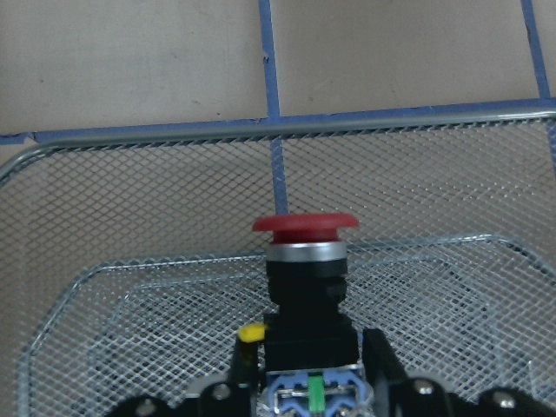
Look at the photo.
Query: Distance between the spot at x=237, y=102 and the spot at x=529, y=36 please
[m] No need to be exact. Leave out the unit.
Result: 0.26
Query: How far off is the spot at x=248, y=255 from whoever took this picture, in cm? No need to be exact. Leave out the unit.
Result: 29
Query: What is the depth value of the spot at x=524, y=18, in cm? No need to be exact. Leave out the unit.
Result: 34
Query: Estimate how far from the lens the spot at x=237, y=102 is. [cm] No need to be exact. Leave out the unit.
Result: 31
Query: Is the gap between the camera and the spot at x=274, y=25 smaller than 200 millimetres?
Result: no
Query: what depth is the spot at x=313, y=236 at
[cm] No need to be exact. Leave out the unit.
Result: 16
